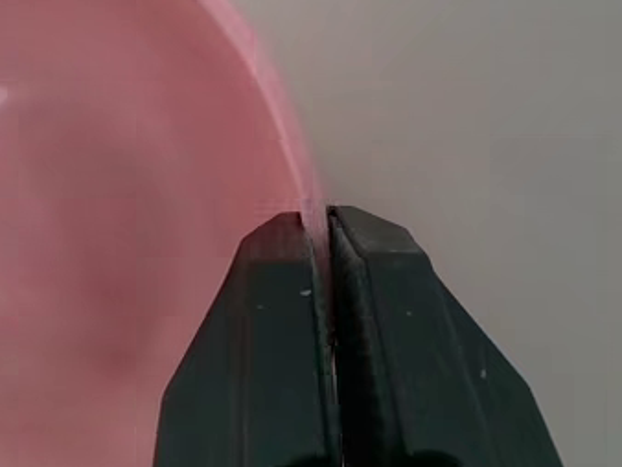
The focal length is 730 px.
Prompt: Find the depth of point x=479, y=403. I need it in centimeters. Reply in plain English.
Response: The depth is 6.6 centimeters.

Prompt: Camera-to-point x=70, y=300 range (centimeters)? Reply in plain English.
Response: Around 14.4 centimeters.

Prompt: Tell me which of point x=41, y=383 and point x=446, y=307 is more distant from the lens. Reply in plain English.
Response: Point x=41, y=383 is farther.

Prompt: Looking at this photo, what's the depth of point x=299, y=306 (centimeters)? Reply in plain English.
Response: 7.2 centimeters from the camera.

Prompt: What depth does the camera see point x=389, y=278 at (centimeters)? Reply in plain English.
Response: About 7.6 centimeters from the camera.

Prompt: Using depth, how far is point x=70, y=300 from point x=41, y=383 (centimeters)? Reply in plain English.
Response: roughly 1.8 centimeters

